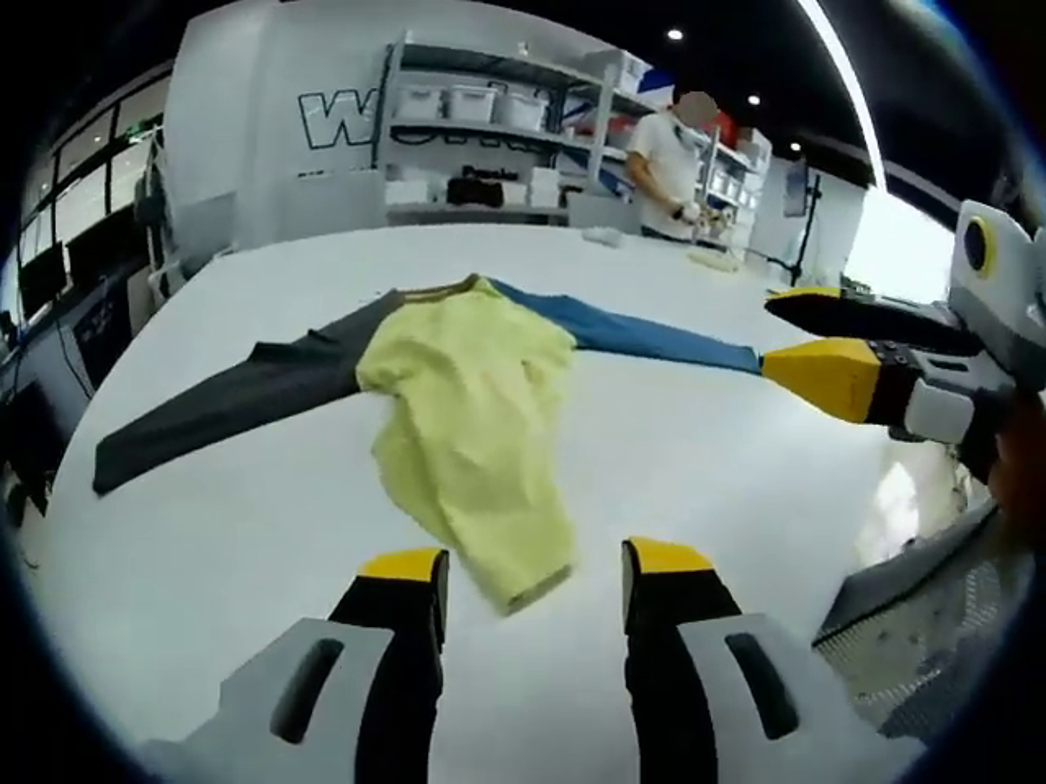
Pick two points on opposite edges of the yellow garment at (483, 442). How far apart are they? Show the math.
Real size ≈ 12.7 cm
Opposite edges: (376, 442), (552, 443)
Size in pixels = √((552 - 376)² + (443 - 442)²) = 176 px
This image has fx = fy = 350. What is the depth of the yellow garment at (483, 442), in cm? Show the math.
Distance = focal length · real size / size in pixels = 350 · 12.7 / 176 = 25.3 cm
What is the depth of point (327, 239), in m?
0.755
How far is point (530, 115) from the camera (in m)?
1.712
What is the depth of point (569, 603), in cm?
15.6
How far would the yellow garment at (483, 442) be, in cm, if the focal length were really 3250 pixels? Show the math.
Distance = focal length · real size / size in pixels = 3250 · 12.7 / 176 = 234.5 cm
